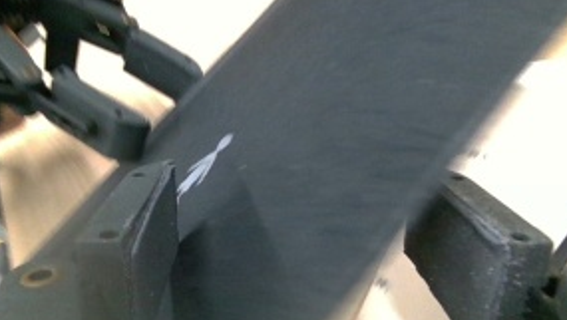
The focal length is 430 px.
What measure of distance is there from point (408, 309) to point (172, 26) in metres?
0.253

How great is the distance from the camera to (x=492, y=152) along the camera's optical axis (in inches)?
6.31

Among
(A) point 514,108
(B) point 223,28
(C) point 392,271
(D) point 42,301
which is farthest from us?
(B) point 223,28

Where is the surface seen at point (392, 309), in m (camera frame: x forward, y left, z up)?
(0.141, -0.035, -0.048)

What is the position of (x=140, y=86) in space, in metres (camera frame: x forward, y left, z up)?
(0.282, 0.095, 0.049)

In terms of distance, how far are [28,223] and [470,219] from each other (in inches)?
10.09

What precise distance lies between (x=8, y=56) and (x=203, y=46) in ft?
0.458

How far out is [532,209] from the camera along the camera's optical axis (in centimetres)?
14.4

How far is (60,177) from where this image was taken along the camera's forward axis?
0.856 ft

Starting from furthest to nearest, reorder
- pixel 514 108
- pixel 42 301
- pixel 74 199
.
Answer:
pixel 74 199
pixel 514 108
pixel 42 301

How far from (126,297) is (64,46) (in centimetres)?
18.4

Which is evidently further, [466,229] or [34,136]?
[34,136]

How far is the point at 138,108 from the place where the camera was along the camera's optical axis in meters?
0.268

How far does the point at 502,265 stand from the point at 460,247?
12 mm

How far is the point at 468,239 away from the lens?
77 mm

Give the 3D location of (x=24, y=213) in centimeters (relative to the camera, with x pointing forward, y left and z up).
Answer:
(25.7, 16.1, -3.3)

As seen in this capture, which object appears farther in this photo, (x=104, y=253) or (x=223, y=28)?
(x=223, y=28)

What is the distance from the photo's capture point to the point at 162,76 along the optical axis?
8.01 inches

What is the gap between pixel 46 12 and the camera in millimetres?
198

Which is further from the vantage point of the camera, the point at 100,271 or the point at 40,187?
the point at 40,187

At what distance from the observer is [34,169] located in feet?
0.916

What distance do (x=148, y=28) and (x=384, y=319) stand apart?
272 mm

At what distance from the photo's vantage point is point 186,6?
1.038 feet
